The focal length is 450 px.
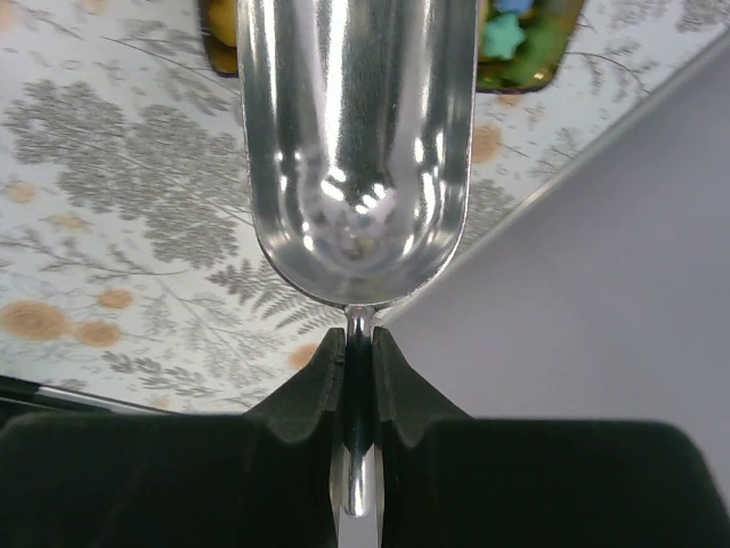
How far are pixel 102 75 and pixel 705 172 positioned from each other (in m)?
0.392

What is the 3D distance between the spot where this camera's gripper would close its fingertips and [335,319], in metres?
0.247

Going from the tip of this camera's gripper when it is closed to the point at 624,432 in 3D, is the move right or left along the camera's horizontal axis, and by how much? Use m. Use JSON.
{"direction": "right", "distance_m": 0.021}

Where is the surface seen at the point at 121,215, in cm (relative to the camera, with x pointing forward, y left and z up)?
(27.2, 14.9, 3.9)

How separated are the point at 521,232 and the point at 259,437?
38.4 centimetres

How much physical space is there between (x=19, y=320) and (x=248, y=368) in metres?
0.174

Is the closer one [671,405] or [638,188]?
[671,405]

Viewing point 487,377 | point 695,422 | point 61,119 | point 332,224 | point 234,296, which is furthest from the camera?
point 487,377

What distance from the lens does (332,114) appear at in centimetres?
11.5

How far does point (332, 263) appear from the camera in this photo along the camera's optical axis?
0.410 feet

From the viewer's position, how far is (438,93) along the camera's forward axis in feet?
0.378

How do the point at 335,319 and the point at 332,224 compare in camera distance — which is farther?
the point at 335,319

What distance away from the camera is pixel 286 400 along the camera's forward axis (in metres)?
0.085

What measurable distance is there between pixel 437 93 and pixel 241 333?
0.986ft

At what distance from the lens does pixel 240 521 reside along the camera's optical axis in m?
0.030

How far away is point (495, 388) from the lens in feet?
1.204

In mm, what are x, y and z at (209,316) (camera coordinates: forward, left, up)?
(350, 122, -29)

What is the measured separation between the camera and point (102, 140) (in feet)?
0.786

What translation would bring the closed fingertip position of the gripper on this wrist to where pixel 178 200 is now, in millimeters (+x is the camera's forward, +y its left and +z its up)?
(127, 114, 68)

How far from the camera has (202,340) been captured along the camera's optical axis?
0.366 metres

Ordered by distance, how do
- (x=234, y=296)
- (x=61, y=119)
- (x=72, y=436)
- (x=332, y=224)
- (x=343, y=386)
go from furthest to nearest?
(x=234, y=296) → (x=61, y=119) → (x=332, y=224) → (x=343, y=386) → (x=72, y=436)

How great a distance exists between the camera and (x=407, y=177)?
12.1 cm

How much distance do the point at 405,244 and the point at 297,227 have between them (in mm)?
30

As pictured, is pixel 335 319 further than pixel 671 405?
Yes

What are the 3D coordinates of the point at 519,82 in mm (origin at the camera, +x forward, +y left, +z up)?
(235, -82, 104)

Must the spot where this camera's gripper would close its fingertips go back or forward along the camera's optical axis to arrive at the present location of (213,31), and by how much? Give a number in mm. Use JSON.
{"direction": "forward", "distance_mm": 28}

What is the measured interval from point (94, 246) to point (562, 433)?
31.1cm
